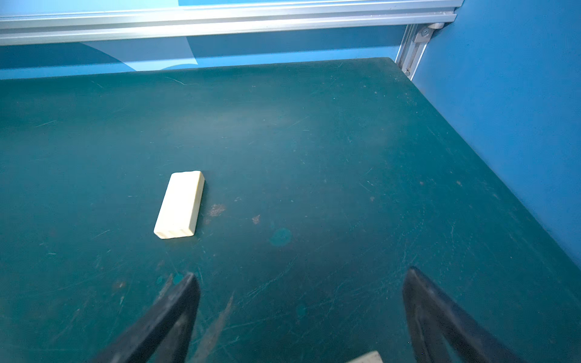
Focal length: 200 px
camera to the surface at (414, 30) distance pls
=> ~34.5 centimeters
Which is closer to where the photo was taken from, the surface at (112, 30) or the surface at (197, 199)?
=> The surface at (197, 199)
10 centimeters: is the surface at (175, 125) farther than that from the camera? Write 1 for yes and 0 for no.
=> 1
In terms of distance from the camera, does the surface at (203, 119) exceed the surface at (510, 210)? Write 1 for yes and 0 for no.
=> 1
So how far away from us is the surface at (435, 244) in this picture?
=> ~17.7 centimeters
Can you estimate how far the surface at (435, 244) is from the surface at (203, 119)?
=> ~29.7 centimeters
